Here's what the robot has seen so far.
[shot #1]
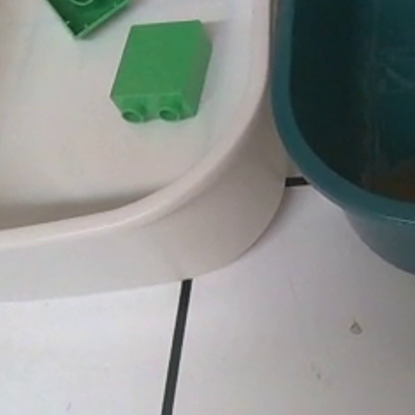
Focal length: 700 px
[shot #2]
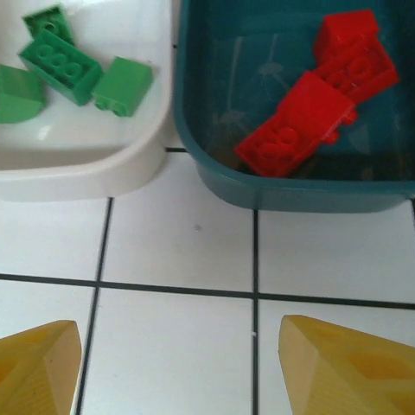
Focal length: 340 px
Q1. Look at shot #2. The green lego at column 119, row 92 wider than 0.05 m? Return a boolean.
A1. False

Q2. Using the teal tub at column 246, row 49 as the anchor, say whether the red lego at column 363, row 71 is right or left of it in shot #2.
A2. right

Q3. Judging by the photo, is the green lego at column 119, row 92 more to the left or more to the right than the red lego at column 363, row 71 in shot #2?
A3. left

